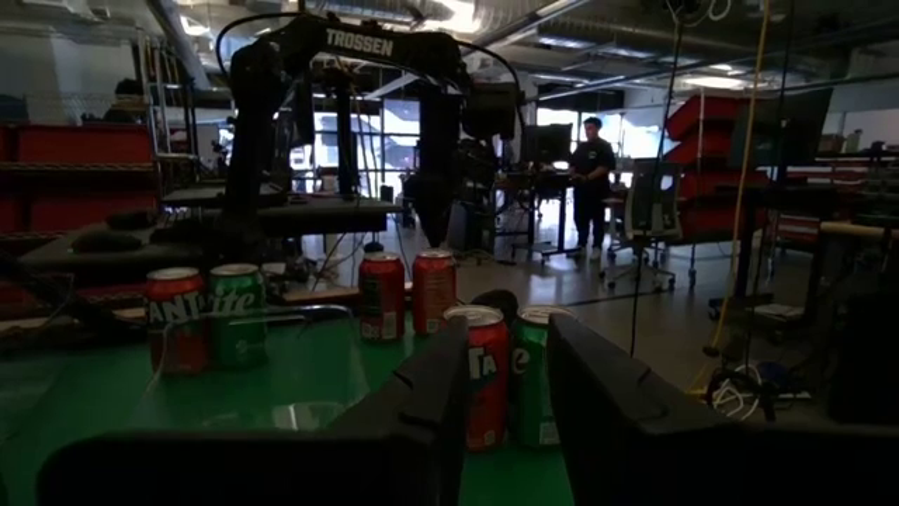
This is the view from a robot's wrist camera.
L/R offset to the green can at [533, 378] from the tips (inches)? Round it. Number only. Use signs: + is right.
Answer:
2
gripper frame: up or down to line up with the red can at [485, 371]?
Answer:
down
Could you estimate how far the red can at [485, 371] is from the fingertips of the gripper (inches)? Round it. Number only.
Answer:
12
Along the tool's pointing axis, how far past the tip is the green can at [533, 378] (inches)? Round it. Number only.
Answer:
10
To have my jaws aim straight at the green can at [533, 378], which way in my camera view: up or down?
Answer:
down
